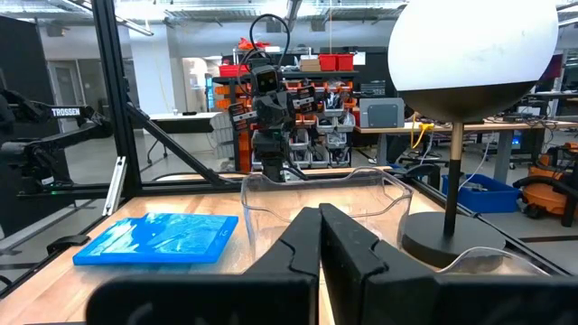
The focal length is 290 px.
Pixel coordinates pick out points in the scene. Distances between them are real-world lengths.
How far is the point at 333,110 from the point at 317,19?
306.3 cm

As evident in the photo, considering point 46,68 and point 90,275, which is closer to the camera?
point 90,275

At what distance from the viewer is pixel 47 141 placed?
2.435 feet

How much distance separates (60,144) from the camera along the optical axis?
0.753 metres

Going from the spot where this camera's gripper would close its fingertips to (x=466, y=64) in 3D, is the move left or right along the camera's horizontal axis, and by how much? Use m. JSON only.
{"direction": "right", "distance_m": 0.196}

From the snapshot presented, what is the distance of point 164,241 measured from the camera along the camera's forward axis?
44.9 centimetres

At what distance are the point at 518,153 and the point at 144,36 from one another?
544.3cm

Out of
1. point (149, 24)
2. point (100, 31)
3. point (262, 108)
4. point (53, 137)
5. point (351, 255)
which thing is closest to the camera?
point (351, 255)

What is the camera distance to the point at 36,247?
7.083 feet

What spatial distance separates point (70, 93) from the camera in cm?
440.0

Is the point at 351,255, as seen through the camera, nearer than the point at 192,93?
Yes

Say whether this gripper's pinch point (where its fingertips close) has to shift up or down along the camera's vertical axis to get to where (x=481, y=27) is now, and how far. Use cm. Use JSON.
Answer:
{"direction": "up", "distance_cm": 17.8}

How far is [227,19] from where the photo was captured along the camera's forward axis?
4710 millimetres

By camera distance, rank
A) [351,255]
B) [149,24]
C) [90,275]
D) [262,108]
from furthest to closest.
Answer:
1. [149,24]
2. [262,108]
3. [90,275]
4. [351,255]

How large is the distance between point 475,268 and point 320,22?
191.68 inches

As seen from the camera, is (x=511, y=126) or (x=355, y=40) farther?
(x=355, y=40)

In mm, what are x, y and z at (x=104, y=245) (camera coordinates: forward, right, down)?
(457, -292, 126)

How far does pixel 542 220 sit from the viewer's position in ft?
7.365

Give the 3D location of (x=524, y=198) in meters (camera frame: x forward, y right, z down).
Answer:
(2.375, 1.891, 0.274)

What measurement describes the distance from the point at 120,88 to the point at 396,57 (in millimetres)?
610

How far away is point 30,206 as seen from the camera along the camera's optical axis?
93.63 inches

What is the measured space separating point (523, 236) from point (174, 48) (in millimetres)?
5022

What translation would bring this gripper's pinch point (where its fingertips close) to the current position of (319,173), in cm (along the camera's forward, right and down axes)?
(73.8, 6.9, 0.8)

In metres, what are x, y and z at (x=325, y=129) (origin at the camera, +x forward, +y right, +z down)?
(2.260, 0.261, -0.266)

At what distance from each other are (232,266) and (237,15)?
4992 millimetres

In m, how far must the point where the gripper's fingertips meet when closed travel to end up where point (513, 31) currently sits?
0.373

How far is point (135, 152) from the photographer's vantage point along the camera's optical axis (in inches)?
28.95
